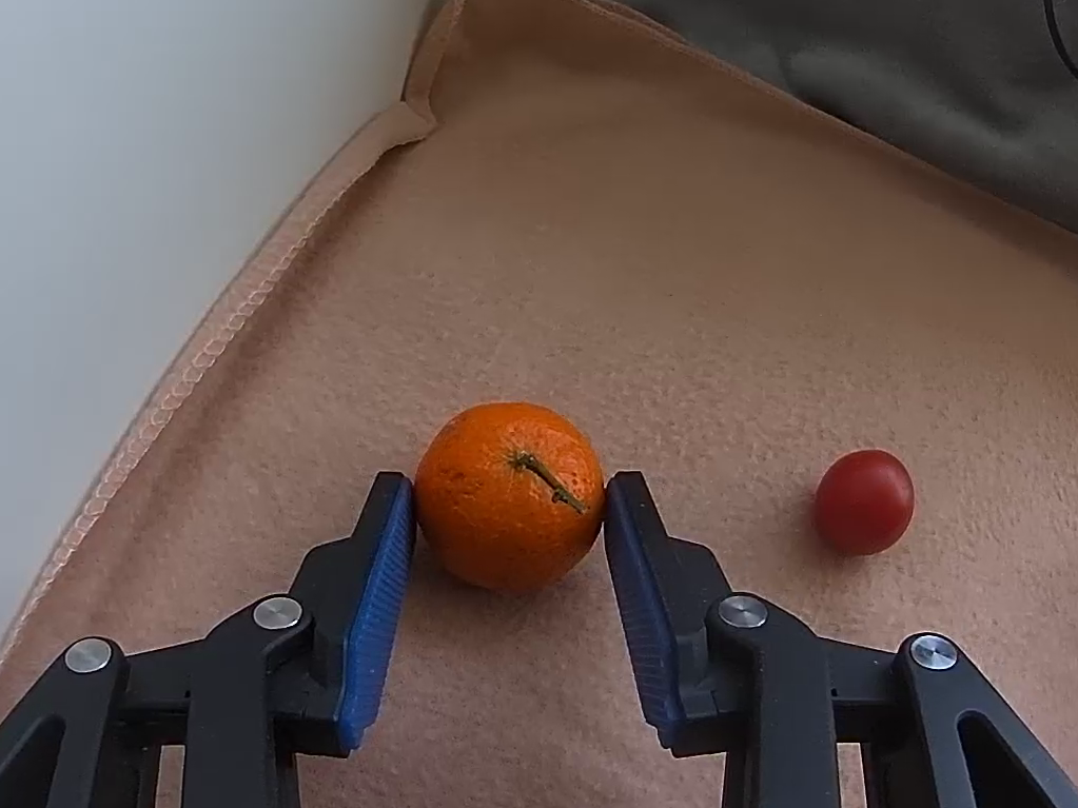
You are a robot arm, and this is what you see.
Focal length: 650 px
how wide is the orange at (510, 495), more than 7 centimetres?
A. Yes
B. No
B
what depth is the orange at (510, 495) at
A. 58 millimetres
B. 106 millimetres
B
